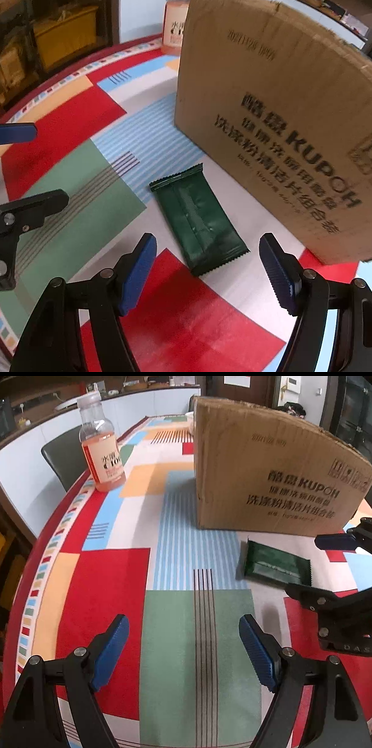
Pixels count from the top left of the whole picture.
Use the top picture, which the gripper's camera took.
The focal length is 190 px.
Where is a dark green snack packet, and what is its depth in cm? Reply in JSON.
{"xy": [199, 218], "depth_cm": 15.9}
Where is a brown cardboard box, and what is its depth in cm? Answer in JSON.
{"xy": [312, 126], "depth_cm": 9.1}
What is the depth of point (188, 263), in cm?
14.5
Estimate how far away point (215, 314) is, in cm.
13.2
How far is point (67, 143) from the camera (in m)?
0.174
